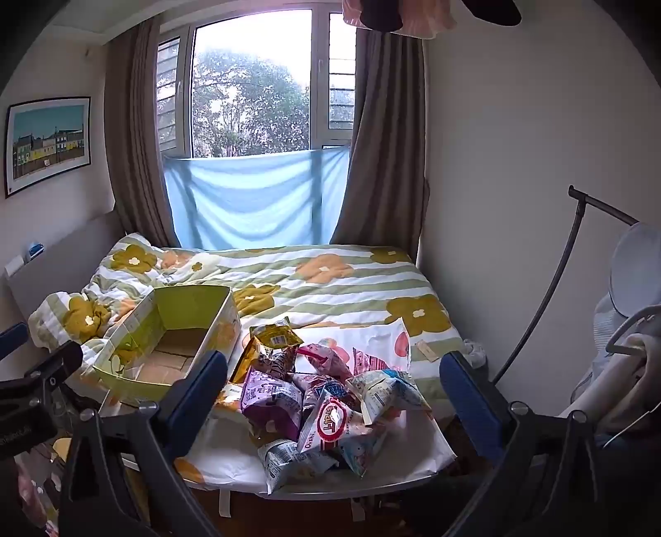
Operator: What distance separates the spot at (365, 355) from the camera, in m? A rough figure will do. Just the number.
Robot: 0.48
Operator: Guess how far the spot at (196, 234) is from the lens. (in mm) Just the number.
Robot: 1662
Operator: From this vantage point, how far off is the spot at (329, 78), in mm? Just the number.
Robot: 1310
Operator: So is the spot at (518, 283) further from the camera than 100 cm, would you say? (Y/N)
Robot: N.
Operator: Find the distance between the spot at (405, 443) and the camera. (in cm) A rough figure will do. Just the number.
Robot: 35
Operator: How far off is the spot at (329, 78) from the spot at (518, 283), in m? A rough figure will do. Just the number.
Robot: 1.63
